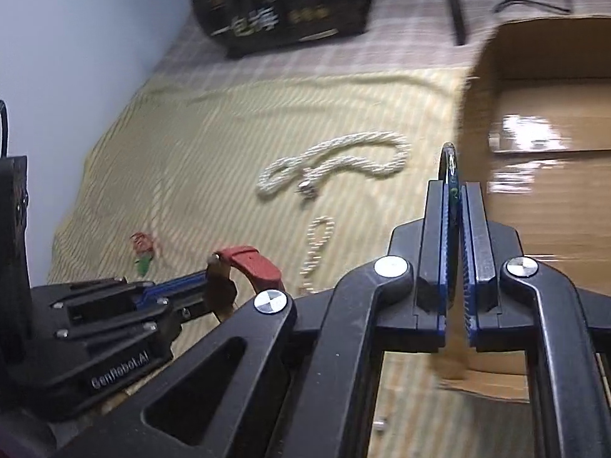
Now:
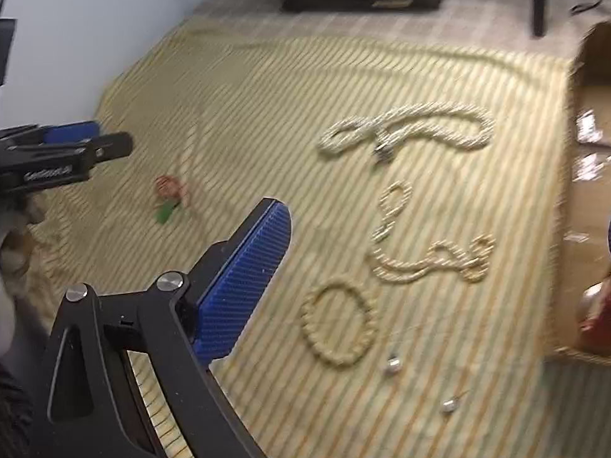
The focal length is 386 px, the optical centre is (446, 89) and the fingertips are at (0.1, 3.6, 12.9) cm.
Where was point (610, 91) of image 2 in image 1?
[531, 92]
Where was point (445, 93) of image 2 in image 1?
[365, 121]
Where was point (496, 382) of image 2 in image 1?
[420, 403]
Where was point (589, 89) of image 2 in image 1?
[506, 94]
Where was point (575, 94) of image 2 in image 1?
[476, 108]
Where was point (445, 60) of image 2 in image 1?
[365, 87]
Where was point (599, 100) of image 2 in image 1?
[518, 105]
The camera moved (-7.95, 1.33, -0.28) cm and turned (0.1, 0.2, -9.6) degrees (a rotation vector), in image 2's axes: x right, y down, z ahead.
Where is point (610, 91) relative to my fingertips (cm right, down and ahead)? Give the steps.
Match in image 1: (531, 92)
Lens distortion: too large to triangulate
Depth: about 32.7 cm
Right of the camera: about 14.9 cm
Down from the camera: about 0.1 cm
Offset = (right, down, depth) - fingertips = (14.9, 0.1, 32.7) - (0.1, 3.6, 12.9) = (14.8, -3.5, 19.8) cm
Would the fingertips close on that exact spot? no
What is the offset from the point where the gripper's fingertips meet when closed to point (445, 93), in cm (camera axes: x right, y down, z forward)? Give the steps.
Match in image 1: (365, 121)
Lens distortion: small
Without the rotation = (365, 121) rotated by (-0.1, -0.2, 9.6) degrees = (359, 108)
Disparity in x = 359 - 445 = -86 px
Pixels from centre = 359 - 446 = -87 px
Depth = (focal length * move right - pixels from centre * move ahead) / disparity = (386 * (-7.95) - (-87) * (-0.28)) / (-86) = (-3068.7 - 24.36) / (-86) = -3093.06 / (-86) = 36.0 cm
Right of the camera = (x - centre x) * depth / focal length = (445 - 446) * 36.0 / 386 = -0.1 cm
Down from the camera = (y - centre y) * depth / focal length = (93 - 89) * 36.0 / 386 = 0.4 cm
Offset = (right, down, depth) - fingertips = (-0.1, 0.4, 36.0) - (0.1, 3.6, 12.9) = (-0.2, -3.2, 23.1) cm
Would the fingertips close on that exact spot? no
